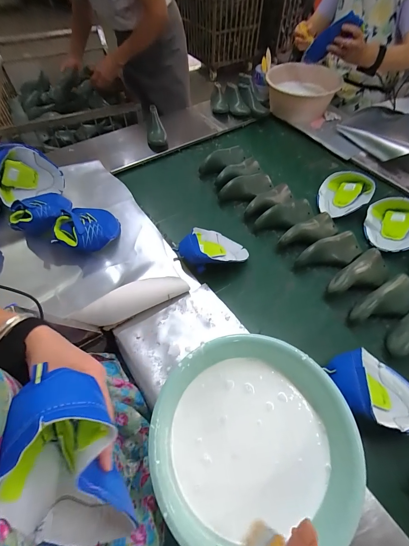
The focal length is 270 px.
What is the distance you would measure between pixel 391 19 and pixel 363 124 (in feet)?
1.213

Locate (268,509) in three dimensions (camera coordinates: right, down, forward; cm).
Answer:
(9.2, 34.2, 38.9)

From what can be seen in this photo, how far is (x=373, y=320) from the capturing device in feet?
2.165

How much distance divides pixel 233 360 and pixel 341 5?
5.445 feet

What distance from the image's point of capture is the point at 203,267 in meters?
0.698

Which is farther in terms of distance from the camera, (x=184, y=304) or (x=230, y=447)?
(x=184, y=304)

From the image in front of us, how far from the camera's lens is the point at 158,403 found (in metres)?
0.418

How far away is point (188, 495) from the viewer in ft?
1.309

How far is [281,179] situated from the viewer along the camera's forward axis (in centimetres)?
99.1

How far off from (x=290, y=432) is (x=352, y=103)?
1.464 metres

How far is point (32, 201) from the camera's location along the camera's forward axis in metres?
0.736

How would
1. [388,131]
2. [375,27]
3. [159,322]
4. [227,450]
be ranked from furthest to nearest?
[388,131]
[375,27]
[159,322]
[227,450]

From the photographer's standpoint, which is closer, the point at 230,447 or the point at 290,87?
the point at 230,447

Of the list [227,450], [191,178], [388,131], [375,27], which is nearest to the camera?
[227,450]

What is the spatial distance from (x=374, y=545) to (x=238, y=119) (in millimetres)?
1332

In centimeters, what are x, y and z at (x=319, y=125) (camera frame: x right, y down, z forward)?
(52.0, -66.4, 120.5)

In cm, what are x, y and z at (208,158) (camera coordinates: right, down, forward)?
(1.5, -40.1, 93.8)

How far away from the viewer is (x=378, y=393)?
537 mm

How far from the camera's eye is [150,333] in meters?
0.598

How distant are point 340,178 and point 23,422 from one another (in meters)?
1.032

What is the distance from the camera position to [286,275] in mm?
704

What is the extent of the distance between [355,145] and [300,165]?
0.823 ft

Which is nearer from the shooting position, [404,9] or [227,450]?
[227,450]
